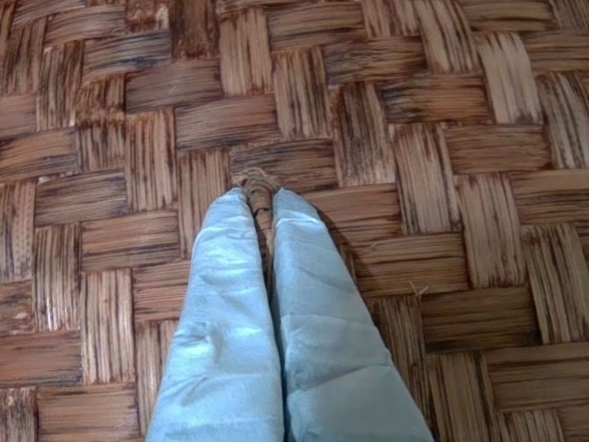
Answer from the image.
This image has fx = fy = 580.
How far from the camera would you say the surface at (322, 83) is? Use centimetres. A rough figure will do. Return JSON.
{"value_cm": 18}
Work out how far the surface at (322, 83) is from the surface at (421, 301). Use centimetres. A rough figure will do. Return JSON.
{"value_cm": 7}
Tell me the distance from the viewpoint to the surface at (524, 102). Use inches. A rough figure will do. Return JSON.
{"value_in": 7}
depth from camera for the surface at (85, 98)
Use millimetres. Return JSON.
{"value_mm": 179}
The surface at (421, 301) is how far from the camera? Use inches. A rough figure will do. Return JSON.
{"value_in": 6}
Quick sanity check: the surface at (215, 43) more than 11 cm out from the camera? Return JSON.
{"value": true}
